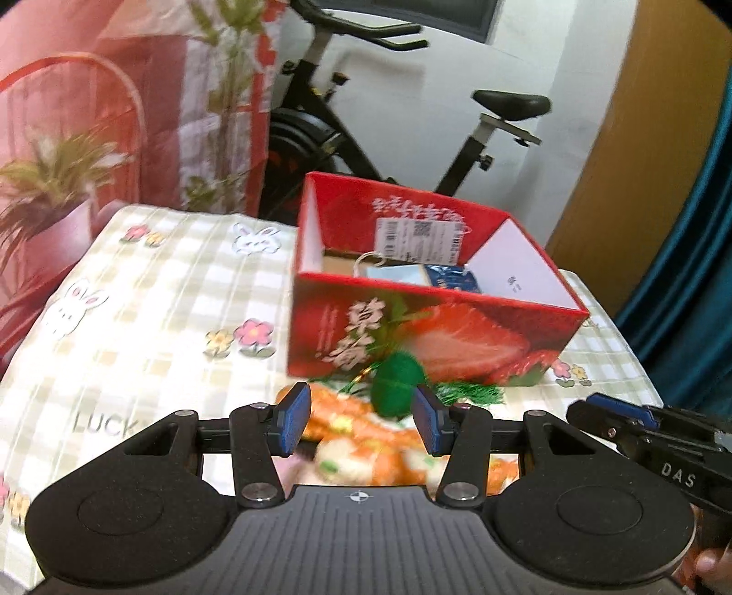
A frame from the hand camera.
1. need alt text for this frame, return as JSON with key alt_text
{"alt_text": "A black gripper over a table with a patterned cloth, an open box with strawberry artwork, and an exercise bike behind it"}
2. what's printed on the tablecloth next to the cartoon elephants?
no elephants, it's rabbits and flowers
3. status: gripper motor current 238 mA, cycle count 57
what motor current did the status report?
238 mA
4. I need the actual distance from point (375, 393) to the spot located at (366, 412), not the on-screen one. (Unit: cm) Round it.
2
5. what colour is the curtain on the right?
dark teal
6. How far does the spot located at (366, 412) lie from the point of view of this shot? (Unit: cm) Round it.
29
7. How much extra distance from the camera does point (476, 140) have compared with point (492, 345)? (Unit: cm) Round it.
59
